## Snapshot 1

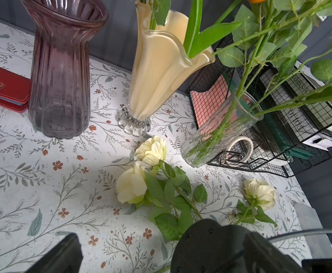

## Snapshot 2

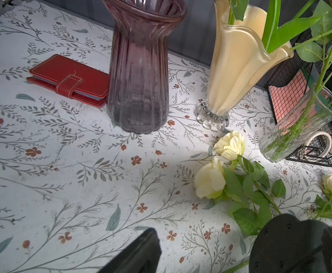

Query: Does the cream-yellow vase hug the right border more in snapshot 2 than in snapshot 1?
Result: Yes
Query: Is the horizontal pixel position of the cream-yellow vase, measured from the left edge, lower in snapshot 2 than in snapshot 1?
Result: No
